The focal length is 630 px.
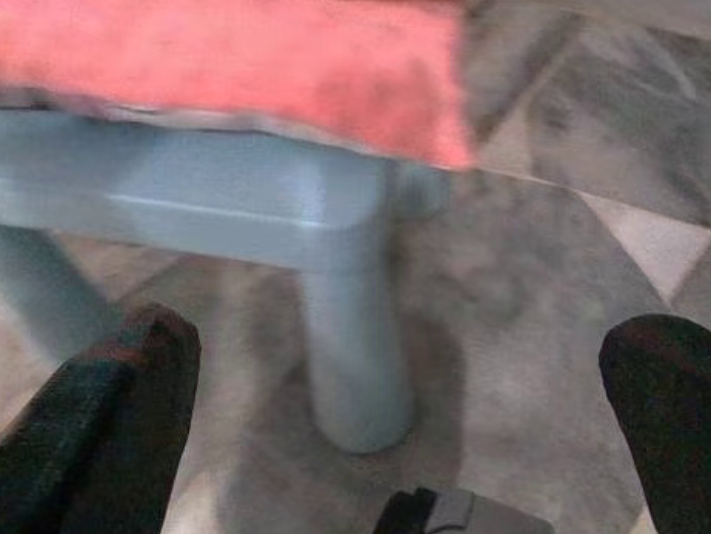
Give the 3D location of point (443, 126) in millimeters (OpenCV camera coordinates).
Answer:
(37, -59, 268)

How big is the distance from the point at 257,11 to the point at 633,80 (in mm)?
689

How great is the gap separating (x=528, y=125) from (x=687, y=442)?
0.739 metres

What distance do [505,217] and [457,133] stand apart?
17.14 inches

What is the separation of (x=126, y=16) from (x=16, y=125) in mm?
109

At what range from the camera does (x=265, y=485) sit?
0.529 metres

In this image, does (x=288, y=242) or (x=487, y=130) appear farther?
(x=487, y=130)

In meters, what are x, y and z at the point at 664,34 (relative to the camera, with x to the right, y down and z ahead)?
(0.411, -0.309, 0.848)

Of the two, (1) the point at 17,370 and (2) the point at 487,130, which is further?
(2) the point at 487,130

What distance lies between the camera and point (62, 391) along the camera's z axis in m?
0.068

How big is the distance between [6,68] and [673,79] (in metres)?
0.778

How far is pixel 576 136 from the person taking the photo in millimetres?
760

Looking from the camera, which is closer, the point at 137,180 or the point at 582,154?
the point at 137,180

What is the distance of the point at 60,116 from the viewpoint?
0.334 meters

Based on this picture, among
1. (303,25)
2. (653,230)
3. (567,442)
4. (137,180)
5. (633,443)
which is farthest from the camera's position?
(653,230)

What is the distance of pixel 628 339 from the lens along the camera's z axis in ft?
0.305

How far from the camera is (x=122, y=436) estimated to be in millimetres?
67

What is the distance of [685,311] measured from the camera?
2.002 feet

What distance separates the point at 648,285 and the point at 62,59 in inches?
22.09

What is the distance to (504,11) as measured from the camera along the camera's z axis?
2.911ft

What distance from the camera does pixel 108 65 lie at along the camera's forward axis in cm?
28.3

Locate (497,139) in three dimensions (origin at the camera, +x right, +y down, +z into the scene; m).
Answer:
(0.171, -0.153, 0.762)

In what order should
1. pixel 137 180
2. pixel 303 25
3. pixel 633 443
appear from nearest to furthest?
pixel 633 443 → pixel 303 25 → pixel 137 180
